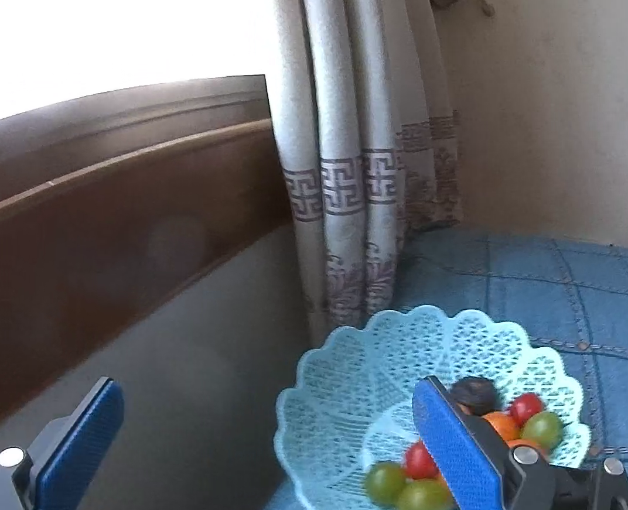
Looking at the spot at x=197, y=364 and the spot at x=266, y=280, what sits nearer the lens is the spot at x=197, y=364.
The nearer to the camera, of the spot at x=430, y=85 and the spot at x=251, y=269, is the spot at x=251, y=269.
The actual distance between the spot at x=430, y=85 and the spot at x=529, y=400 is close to 66.7 centimeters.
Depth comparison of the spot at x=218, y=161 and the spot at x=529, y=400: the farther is the spot at x=218, y=161.
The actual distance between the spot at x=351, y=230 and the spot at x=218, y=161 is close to 13.0 centimeters.
